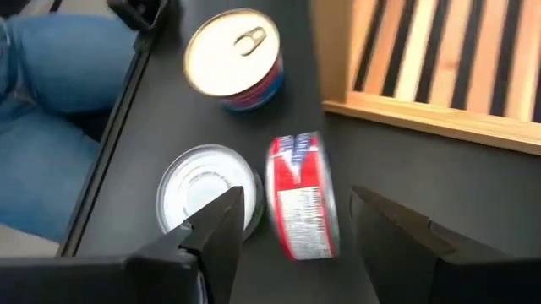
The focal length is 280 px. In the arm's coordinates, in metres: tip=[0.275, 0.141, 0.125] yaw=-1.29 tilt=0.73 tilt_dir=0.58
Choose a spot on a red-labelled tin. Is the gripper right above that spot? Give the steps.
Red-labelled tin: pixel (303, 203)
Where the gripper would land: (309, 212)
Gap right in the picture ≈ -0.003 m
Gap up in the picture ≈ 0.005 m
Picture right, in the arm's axes = (cos(yaw), sin(yaw)) = (cos(-1.29), sin(-1.29)) = (0.277, -0.961)
Picture up, in the arm's axes = (-sin(yaw), cos(yaw)) = (0.961, 0.277)
Move = gap right × picture right + gap up × picture up = -0.003 × (0.277, -0.961) + 0.005 × (0.961, 0.277) = (0.004, 0.004) m
Goal = tip + move = (0.275, 0.141) + (0.004, 0.004) = (0.279, 0.145) m
Distance to move = √(0.004² + 0.004²) = 0.006 m
Lined up (within 0.02 m)? 0.006 < 0.02, so yes
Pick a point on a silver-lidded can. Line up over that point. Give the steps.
Silver-lidded can: pixel (207, 190)
Where the gripper would land: (309, 212)
Gap right in the picture ≈ -0.086 m
Gap up in the picture ≈ 0.025 m
Picture right, in the arm's axes = (cos(yaw), sin(yaw)) = (cos(-1.29), sin(-1.29)) = (0.277, -0.961)
Picture up, in the arm's axes = (-sin(yaw), cos(yaw)) = (0.961, 0.277)
Move = gap right × picture right + gap up × picture up = -0.086 × (0.277, -0.961) + 0.025 × (0.961, 0.277) = (0.000, 0.090) m
Goal = tip + move = (0.275, 0.141) + (0.000, 0.090) = (0.275, 0.231) m
Distance to move = √(0.000² + 0.090²) = 0.090 m
Already lined up (within 0.02 m)? 0.090 ≥ 0.02, so no
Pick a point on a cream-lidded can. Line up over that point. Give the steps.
Cream-lidded can: pixel (237, 54)
Where the gripper would land: (309, 212)
Gap right in the picture ≈ -0.058 m
Gap up in the picture ≈ 0.138 m
Picture right, in the arm's axes = (cos(yaw), sin(yaw)) = (cos(-1.29), sin(-1.29)) = (0.277, -0.961)
Picture up, in the arm's axes = (-sin(yaw), cos(yaw)) = (0.961, 0.277)
Move = gap right × picture right + gap up × picture up = -0.058 × (0.277, -0.961) + 0.138 × (0.961, 0.277) = (0.117, 0.094) m
Goal = tip + move = (0.275, 0.141) + (0.117, 0.094) = (0.392, 0.235) m
Distance to move = √(0.117² + 0.094²) = 0.150 m
Already lined up (within 0.02 m)? 0.150 ≥ 0.02, so no
